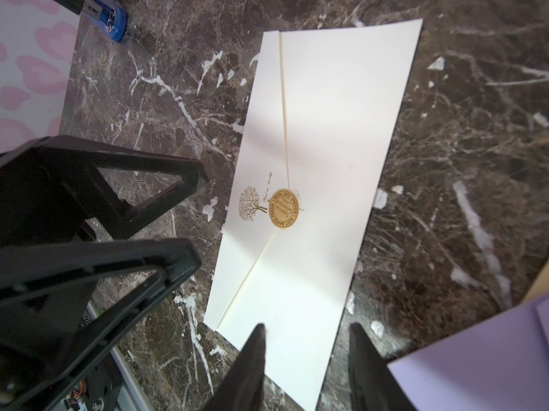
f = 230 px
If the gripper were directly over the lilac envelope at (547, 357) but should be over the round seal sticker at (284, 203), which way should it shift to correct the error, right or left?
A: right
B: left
B

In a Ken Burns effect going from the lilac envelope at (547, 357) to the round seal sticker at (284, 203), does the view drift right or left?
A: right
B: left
B

